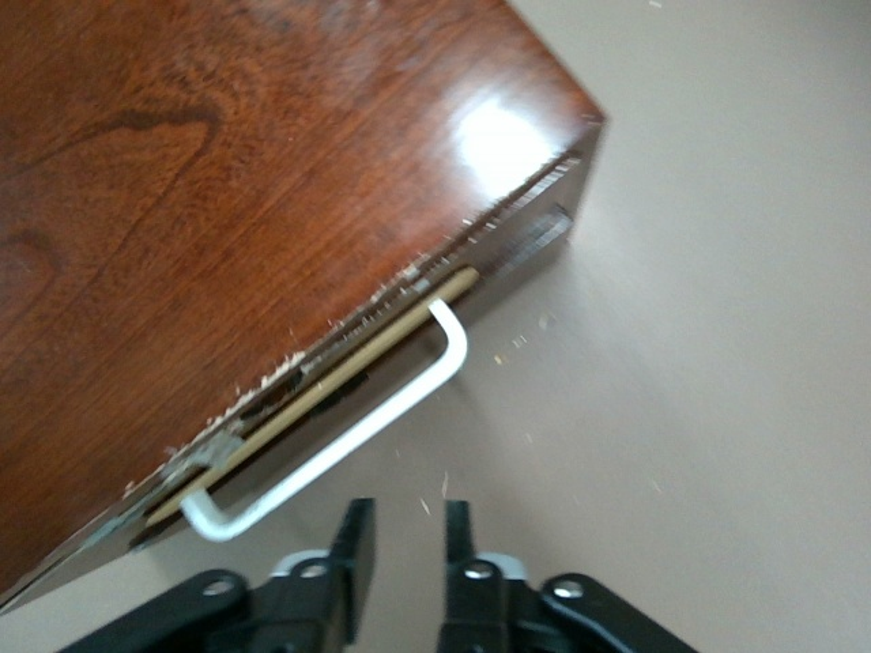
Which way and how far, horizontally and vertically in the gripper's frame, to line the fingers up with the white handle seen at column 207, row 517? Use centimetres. 10.6 centimetres left and 3.9 centimetres down
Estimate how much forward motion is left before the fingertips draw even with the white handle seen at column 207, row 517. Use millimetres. approx. 95 millimetres
